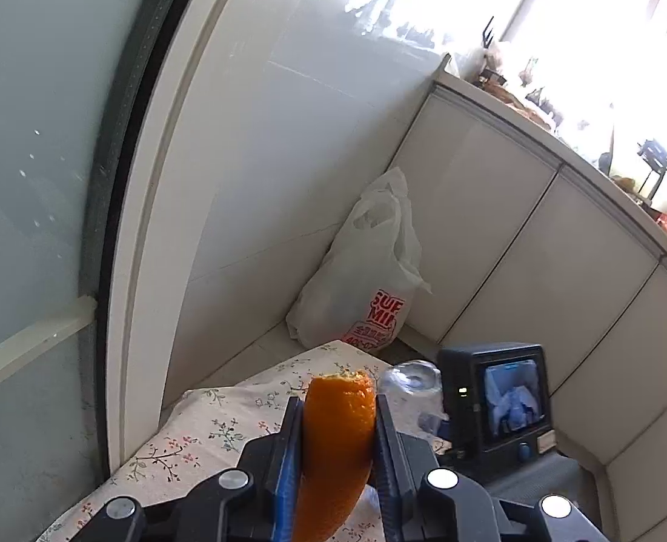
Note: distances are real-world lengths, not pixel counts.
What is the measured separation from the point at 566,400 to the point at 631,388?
0.237m

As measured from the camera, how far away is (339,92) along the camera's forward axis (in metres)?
0.532

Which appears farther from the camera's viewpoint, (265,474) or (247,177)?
(247,177)

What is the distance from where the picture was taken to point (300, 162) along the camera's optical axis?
1.867ft

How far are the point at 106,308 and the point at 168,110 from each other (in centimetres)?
10.9

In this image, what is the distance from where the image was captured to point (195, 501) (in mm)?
62

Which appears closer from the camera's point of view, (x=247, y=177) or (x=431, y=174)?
(x=247, y=177)

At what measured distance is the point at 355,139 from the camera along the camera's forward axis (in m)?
0.700

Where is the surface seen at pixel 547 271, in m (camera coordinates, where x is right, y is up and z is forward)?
(0.584, 0.012, 0.903)

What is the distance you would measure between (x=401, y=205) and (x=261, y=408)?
25.09 inches

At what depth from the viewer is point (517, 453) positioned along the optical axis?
162mm

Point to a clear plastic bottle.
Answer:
(415,387)

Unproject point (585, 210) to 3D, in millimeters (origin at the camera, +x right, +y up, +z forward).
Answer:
(664, 183, 821)

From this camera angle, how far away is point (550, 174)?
2.752ft

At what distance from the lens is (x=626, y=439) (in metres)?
0.884

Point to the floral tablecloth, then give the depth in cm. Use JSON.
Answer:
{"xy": [200, 450], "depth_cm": 32.0}

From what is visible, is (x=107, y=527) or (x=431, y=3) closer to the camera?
(x=107, y=527)

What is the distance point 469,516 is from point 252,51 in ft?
0.681

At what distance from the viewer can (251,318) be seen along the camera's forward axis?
76.9 cm
